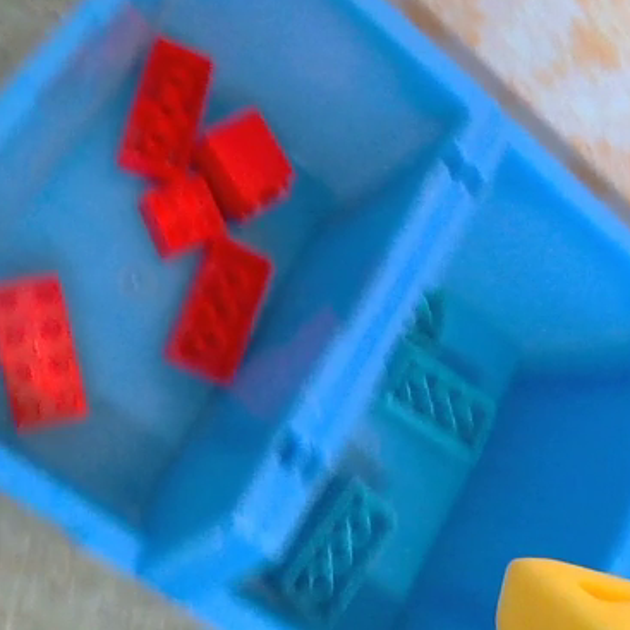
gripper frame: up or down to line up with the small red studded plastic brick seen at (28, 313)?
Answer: The gripper should go down.
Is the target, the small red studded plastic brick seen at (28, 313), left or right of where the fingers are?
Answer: Left, I think.
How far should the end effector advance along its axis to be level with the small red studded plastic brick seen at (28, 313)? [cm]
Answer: 20.0 centimeters forward.
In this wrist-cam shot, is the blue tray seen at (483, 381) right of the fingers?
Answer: yes
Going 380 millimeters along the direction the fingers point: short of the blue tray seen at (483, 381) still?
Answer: no
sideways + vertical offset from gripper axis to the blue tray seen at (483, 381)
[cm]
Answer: It's 14.4 centimeters right and 12.2 centimeters down.
